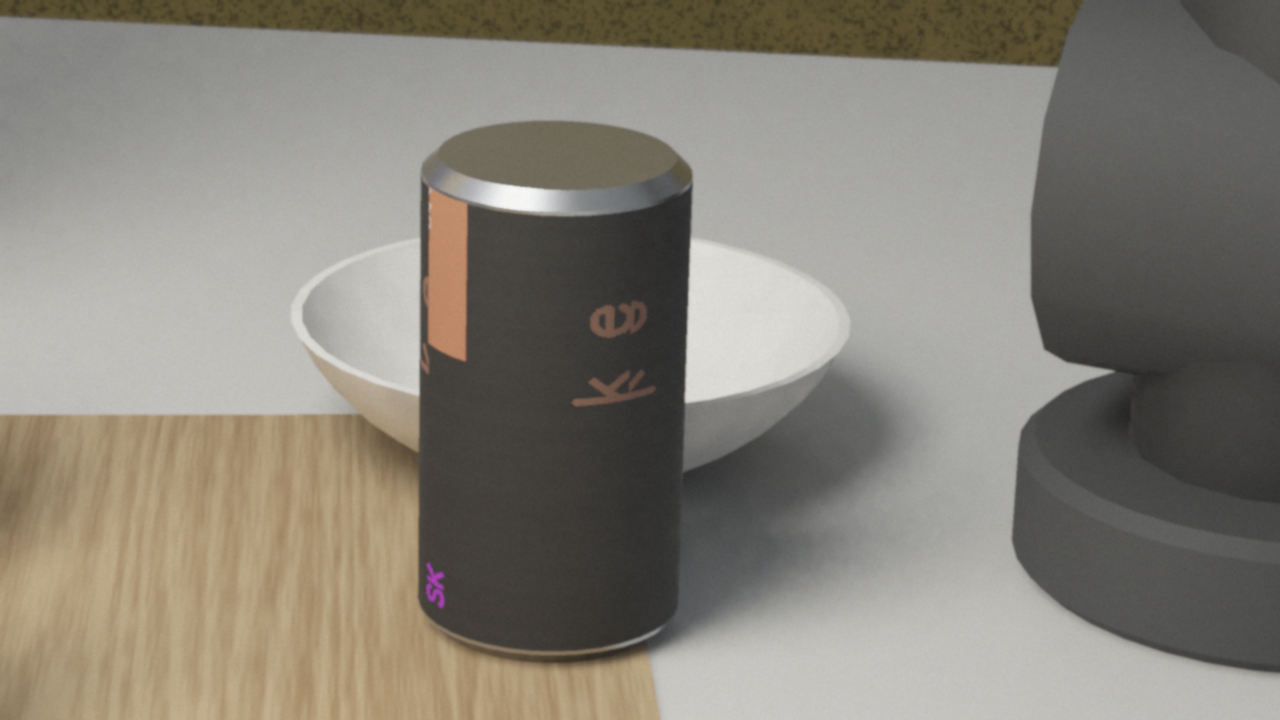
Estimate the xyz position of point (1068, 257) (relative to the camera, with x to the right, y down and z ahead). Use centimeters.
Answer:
(10.7, -2.6, 87.0)

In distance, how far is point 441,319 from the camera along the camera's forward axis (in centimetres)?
83.8

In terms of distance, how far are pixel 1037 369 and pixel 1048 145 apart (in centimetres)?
21.1

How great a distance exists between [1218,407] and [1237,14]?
0.100 metres

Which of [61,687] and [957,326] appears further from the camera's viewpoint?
[957,326]

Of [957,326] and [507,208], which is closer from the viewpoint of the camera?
[507,208]

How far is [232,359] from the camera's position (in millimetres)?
1056

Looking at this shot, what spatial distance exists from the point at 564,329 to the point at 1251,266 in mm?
169

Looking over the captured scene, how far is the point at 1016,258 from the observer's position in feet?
3.832

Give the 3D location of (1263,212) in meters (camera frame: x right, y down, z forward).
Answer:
(0.151, -0.036, 0.845)

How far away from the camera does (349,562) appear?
2.996ft

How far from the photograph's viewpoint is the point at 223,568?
2.977 ft

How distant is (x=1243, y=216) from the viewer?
2.778ft

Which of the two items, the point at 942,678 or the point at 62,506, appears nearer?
the point at 942,678

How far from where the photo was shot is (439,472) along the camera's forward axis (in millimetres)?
852

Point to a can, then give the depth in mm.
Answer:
(552, 387), 829 mm

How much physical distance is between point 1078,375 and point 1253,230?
0.725 feet

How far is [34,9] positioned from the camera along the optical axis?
11.712ft
